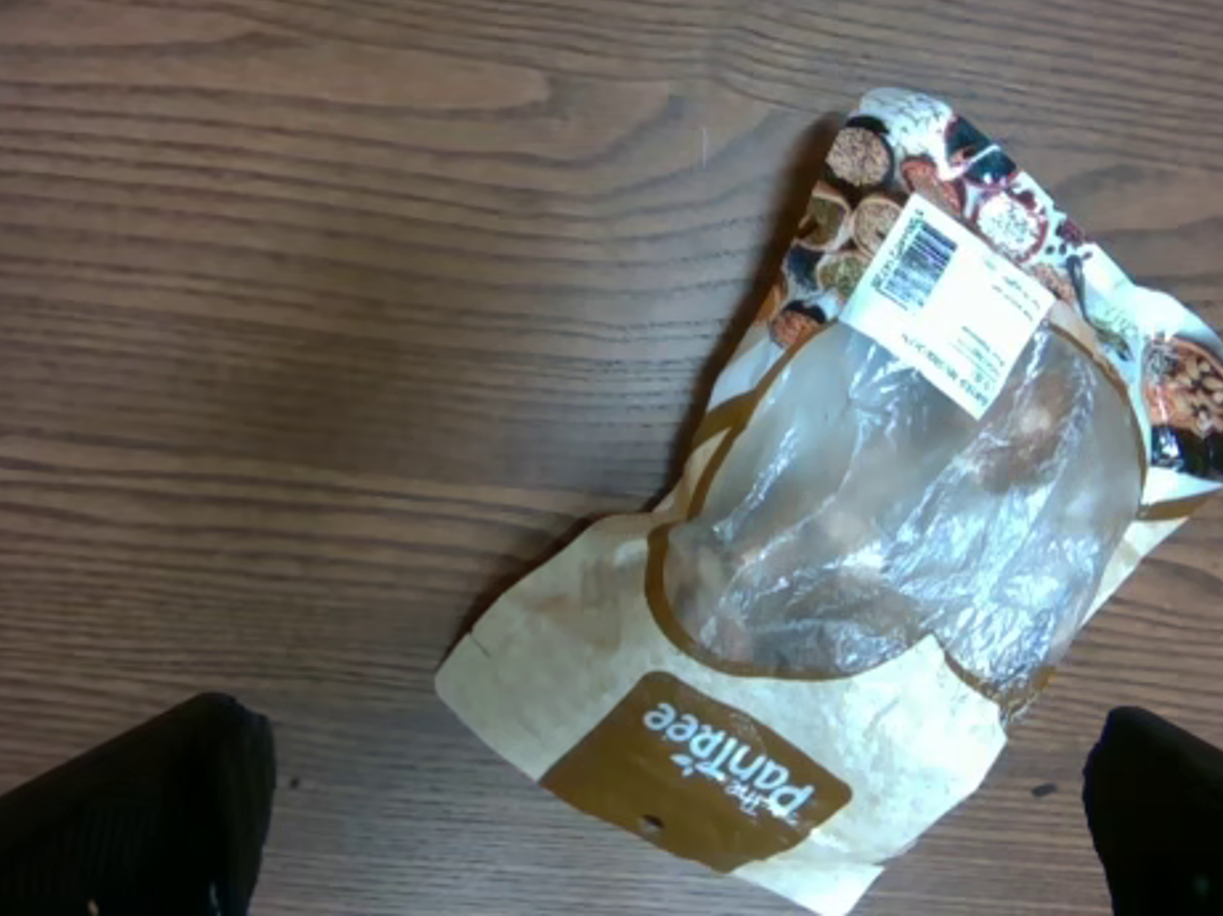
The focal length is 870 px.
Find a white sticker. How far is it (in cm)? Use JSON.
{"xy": [948, 304], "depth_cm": 21.6}
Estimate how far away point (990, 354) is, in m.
0.217
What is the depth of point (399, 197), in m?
0.251
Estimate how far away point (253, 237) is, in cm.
24.8
